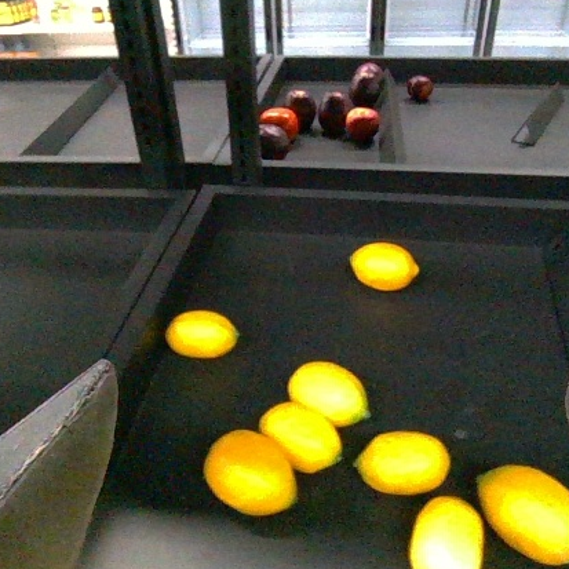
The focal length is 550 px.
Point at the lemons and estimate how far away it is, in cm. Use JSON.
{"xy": [328, 391], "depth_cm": 57.4}
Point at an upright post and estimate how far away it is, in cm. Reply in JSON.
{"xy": [137, 55], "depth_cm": 80.1}
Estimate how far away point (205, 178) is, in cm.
96.3
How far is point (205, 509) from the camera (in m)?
0.511
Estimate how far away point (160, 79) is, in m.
0.841
